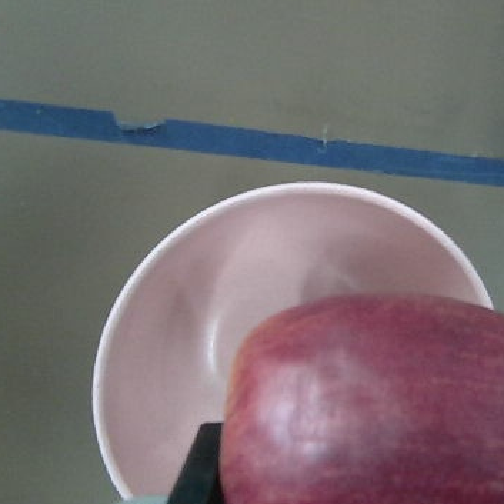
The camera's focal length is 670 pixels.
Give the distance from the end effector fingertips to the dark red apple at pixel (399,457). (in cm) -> ~4.7 cm
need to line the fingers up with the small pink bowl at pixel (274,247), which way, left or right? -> left
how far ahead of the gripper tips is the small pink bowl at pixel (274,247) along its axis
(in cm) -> ~8.3 cm
